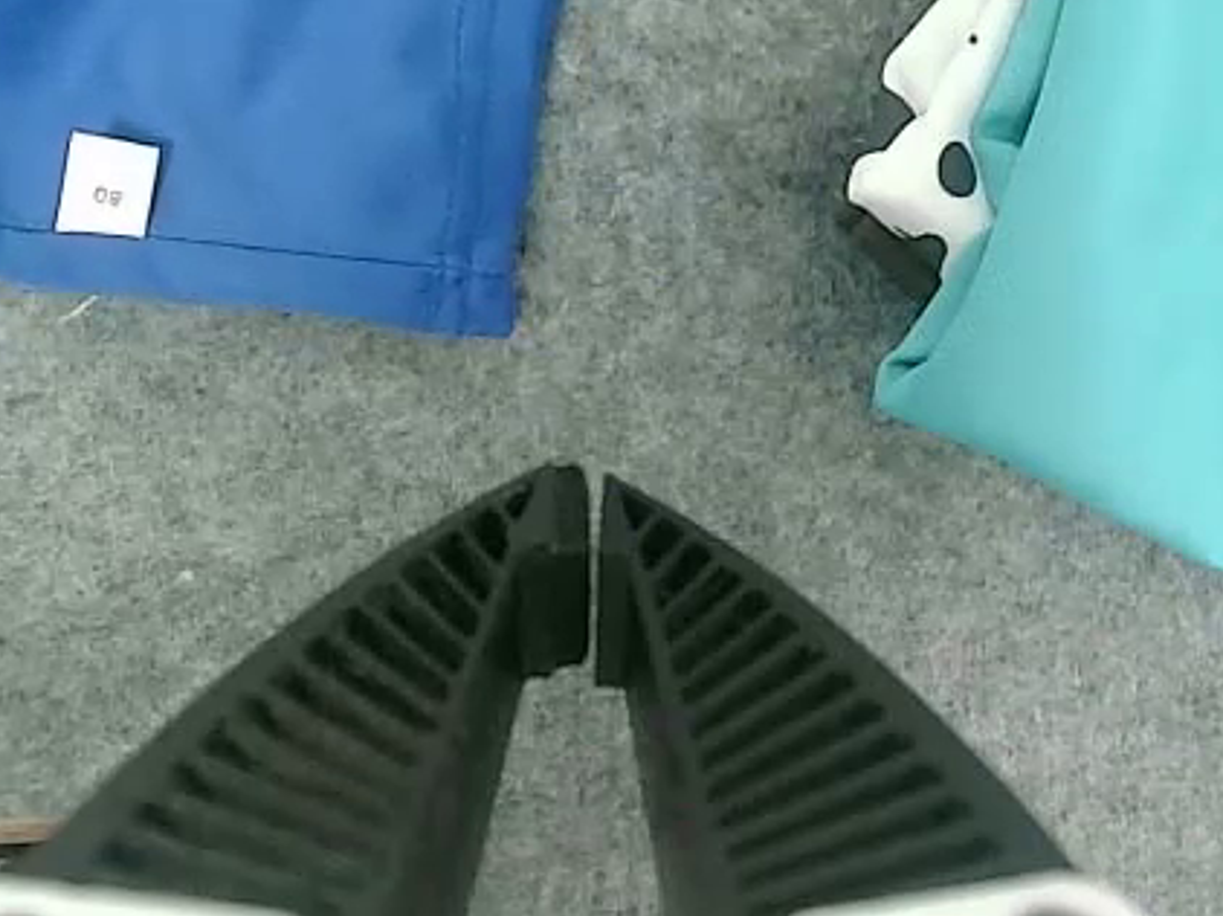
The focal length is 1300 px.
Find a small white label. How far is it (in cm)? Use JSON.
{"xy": [111, 175], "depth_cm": 23.3}
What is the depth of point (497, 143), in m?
0.248
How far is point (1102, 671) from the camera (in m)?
0.284
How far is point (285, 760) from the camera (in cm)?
9.0
